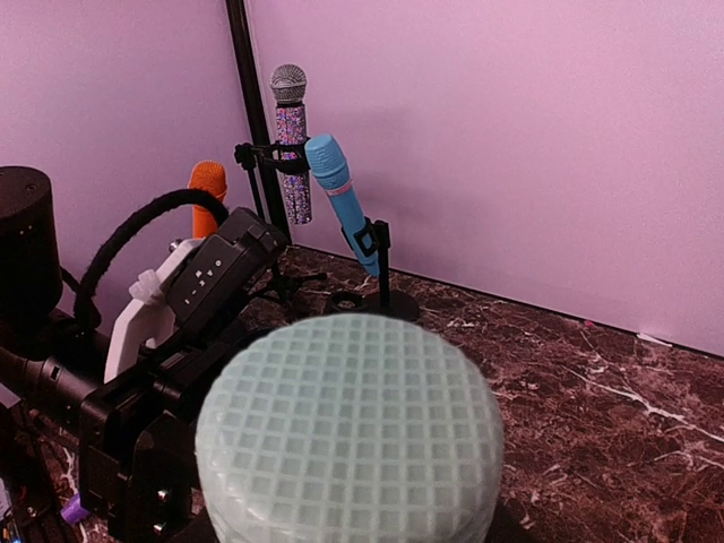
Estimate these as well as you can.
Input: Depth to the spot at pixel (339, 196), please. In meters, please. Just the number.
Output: 0.47
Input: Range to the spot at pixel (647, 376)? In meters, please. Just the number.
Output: 0.42
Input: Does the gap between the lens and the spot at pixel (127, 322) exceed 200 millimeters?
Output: no
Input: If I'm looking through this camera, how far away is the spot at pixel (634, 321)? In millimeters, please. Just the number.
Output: 515
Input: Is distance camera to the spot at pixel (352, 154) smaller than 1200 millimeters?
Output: yes
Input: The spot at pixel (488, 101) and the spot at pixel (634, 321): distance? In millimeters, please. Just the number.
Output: 425
